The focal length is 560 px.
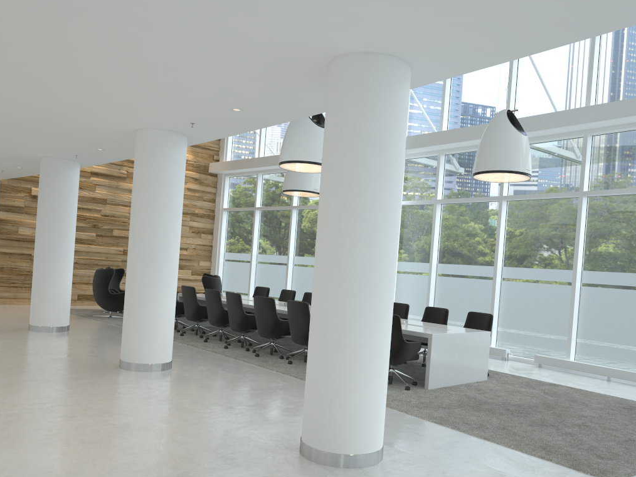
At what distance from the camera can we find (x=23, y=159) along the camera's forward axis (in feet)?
34.2

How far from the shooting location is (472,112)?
12057 millimetres

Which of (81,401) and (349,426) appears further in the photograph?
(81,401)

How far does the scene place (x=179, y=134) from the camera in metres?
7.32

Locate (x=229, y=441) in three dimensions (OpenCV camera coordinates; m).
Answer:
(-0.73, 1.67, 4.48)

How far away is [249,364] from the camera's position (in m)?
8.10

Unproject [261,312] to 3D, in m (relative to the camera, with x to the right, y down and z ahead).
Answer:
(-0.91, 1.18, 8.85)

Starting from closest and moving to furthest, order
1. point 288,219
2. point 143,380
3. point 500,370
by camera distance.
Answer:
point 143,380 < point 500,370 < point 288,219

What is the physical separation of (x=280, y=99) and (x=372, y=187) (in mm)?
1864

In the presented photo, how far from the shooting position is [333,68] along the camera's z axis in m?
4.39

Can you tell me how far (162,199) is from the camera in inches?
282

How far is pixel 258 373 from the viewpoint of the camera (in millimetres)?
7473

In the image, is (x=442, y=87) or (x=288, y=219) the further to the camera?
(x=288, y=219)

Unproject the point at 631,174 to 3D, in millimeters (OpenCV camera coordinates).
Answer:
(5292, -1069, 9485)

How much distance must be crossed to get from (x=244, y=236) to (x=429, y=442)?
1299 cm

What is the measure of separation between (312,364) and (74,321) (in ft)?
29.8

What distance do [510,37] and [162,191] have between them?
474 cm

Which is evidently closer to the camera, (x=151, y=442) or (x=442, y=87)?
(x=151, y=442)

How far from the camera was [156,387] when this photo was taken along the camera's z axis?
6.20 m

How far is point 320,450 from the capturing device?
411 cm

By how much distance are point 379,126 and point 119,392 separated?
155 inches

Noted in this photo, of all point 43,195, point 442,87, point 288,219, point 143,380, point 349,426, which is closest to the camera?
point 349,426

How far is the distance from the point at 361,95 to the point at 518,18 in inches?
46.4
